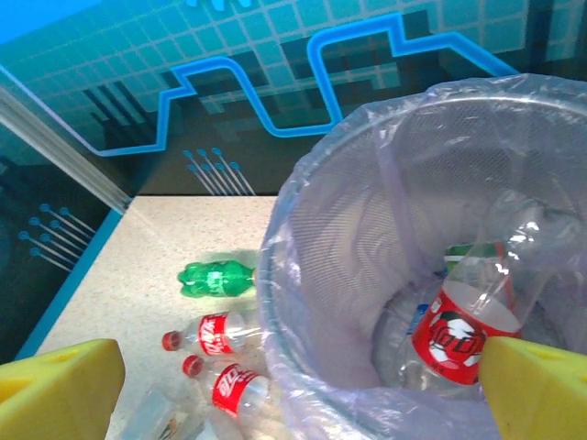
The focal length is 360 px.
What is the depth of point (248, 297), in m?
0.602
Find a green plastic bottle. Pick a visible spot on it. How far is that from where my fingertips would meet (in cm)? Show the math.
Where the fingertips would meet: at (300, 357), depth ~ 9.3 cm
Green plastic bottle: at (218, 279), depth ~ 57.4 cm
Forward = object depth - fingertip depth = 57.4 - 9.3 = 48.1 cm
Right of the fingertips ~ -12.3 cm
Down from the fingertips ~ 5.4 cm
Straight-line distance = sqrt(forward**2 + right**2 + down**2) = sqrt(48.1**2 + (-12.3)**2 + 5.4**2) = 49.9 cm
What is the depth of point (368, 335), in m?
0.462
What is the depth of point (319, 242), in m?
0.334
